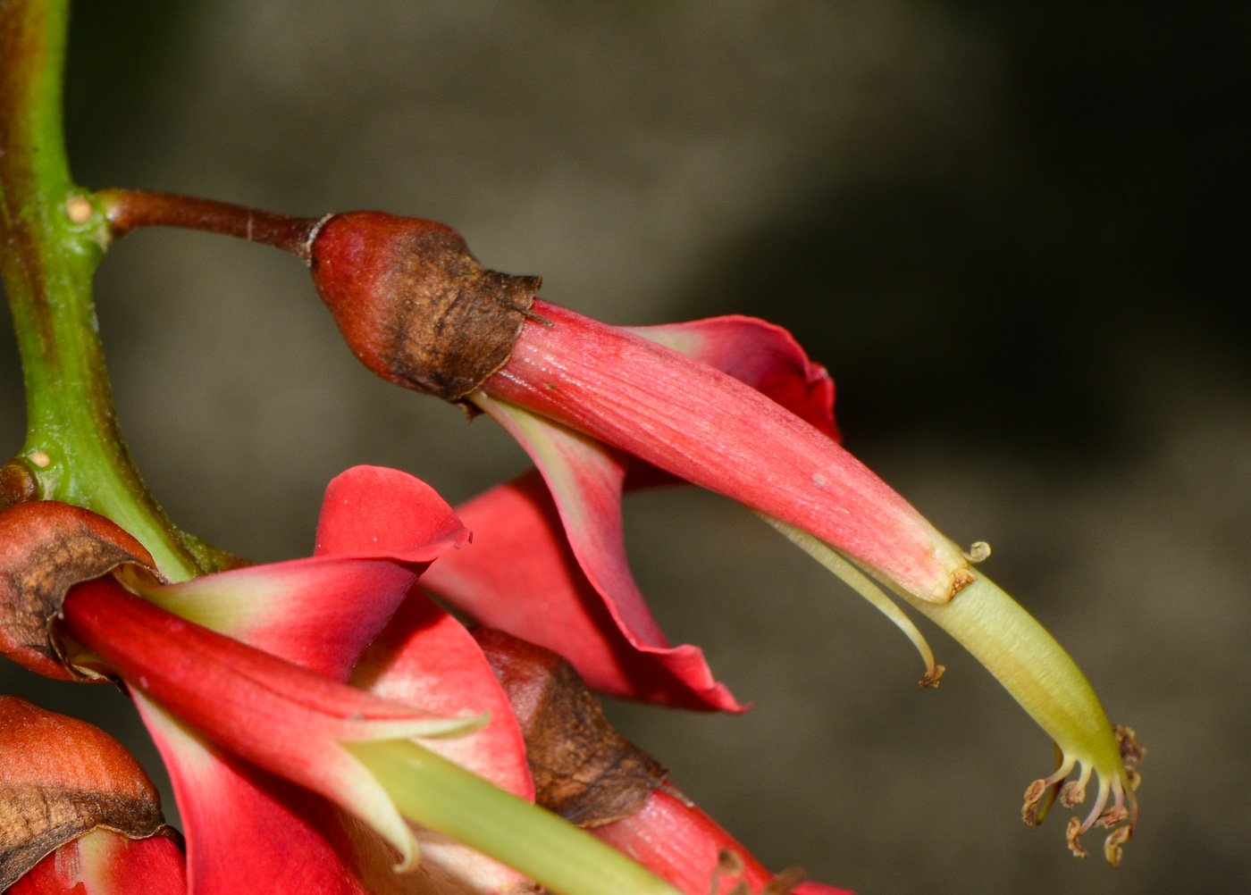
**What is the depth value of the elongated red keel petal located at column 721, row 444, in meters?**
about 0.104 meters

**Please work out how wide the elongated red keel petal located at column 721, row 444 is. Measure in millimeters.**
about 6 millimeters

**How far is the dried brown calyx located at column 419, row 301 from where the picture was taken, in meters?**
about 0.106 meters

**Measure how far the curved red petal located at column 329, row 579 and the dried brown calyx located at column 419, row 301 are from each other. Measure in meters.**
about 0.022 meters

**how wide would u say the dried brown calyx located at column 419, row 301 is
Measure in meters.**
about 0.009 meters

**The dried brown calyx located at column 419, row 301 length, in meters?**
about 0.013 meters

